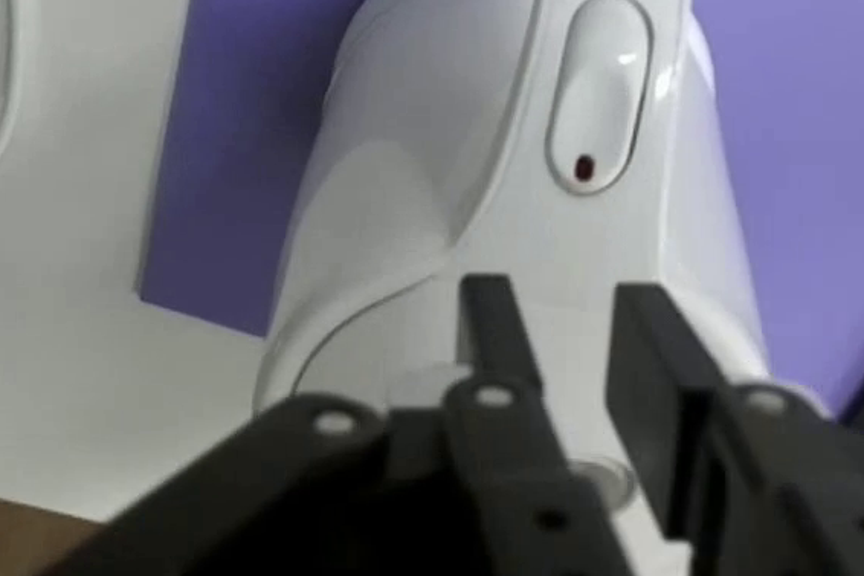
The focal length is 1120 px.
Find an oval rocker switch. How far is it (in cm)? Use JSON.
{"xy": [600, 81], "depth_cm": 21.7}
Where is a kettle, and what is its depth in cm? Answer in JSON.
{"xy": [400, 150], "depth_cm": 27.4}
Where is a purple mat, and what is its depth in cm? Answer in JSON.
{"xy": [847, 14], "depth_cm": 37.1}
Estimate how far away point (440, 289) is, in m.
0.237
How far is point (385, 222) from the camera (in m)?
0.252
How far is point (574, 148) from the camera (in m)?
0.220
